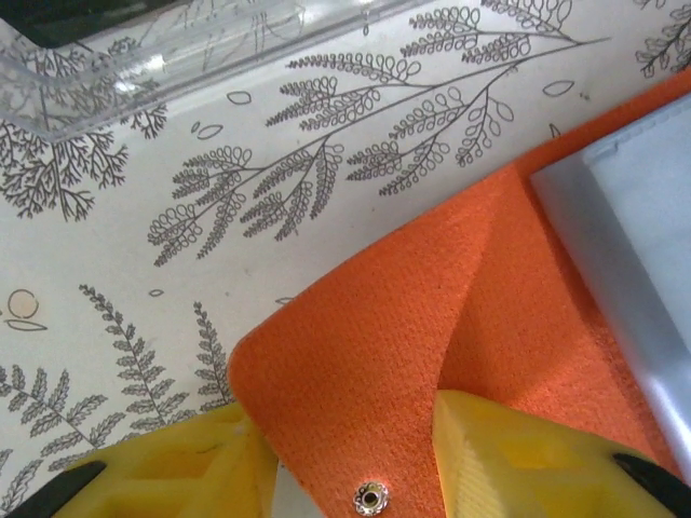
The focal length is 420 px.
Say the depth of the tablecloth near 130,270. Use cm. 9.9 centimeters.
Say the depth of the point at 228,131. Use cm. 9.6 centimeters.
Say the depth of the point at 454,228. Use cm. 8.9 centimeters.
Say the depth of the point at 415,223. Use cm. 8.9 centimeters.
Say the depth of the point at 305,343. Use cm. 8.9 centimeters.
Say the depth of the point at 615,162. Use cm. 7.8 centimeters.
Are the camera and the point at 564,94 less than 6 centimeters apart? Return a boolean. False
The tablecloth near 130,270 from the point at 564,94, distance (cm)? 10.6 centimeters.
